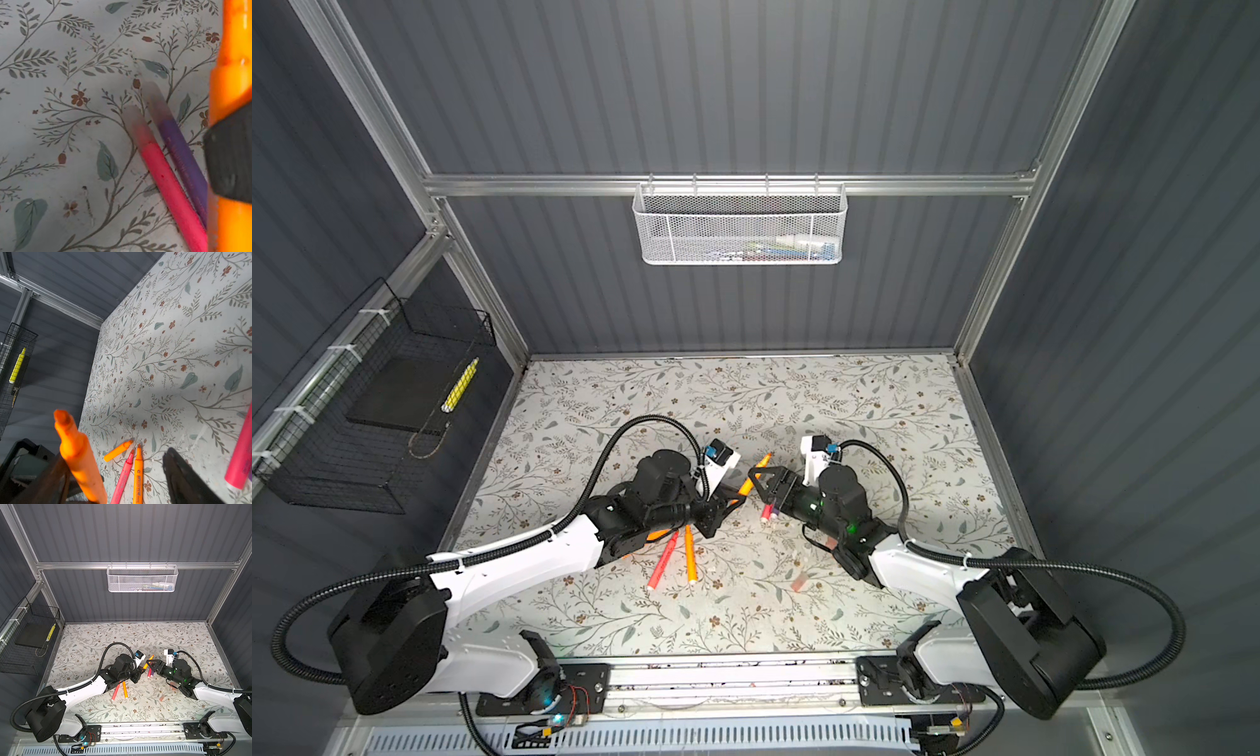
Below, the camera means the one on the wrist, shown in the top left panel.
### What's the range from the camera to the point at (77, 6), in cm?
35.0

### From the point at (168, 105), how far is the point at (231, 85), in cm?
20.9

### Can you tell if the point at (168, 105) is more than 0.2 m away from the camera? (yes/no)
yes

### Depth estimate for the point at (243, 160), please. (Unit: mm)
71

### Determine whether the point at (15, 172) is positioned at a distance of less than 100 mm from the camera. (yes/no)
no

